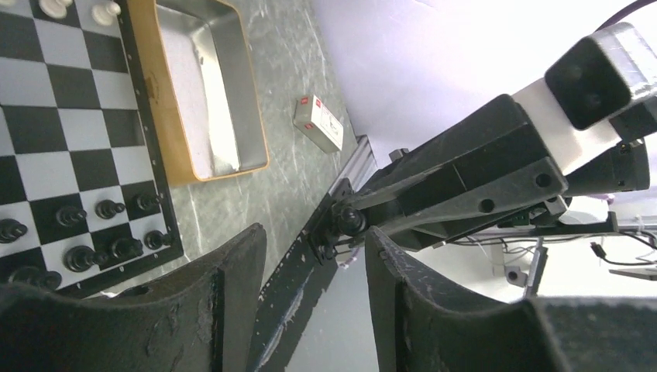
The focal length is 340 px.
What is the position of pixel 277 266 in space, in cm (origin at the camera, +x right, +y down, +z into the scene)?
(-7.1, 11.3, 47.9)

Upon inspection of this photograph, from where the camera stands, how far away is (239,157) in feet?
1.388

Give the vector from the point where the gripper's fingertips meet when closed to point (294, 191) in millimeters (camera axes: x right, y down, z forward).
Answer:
(-47, -12, 390)

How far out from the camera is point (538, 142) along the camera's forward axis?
0.192 m

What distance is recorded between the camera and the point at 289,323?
480 mm

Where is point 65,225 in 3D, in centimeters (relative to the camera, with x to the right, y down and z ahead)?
(-19.0, 2.7, 23.9)

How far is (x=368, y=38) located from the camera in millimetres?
724

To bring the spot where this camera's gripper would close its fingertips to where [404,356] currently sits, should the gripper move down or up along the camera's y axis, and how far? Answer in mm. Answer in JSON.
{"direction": "down", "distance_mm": 17}

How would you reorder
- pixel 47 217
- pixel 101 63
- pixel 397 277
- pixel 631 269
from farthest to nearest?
pixel 631 269 > pixel 101 63 > pixel 47 217 > pixel 397 277

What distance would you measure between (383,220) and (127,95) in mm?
253

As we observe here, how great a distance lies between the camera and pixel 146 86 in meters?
0.308

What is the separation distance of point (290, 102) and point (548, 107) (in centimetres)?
41.8

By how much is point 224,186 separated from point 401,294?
36.3cm

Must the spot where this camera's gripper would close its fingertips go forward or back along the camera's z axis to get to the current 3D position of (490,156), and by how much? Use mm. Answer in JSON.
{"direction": "forward", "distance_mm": 55}

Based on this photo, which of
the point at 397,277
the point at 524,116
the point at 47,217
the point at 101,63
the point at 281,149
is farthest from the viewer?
the point at 281,149

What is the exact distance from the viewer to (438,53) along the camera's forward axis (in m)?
0.692

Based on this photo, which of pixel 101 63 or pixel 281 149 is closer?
pixel 101 63

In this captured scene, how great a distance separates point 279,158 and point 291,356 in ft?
0.952

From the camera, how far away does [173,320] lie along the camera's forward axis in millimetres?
60

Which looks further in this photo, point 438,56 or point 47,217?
point 438,56

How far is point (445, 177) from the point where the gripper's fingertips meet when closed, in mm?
102

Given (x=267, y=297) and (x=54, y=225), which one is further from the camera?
(x=267, y=297)

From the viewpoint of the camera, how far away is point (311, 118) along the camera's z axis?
1.803ft

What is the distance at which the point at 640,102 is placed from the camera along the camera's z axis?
0.541 feet

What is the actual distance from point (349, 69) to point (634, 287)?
0.746 metres

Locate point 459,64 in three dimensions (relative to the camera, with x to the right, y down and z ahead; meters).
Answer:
(0.274, -0.256, 0.689)

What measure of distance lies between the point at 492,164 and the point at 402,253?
0.428ft
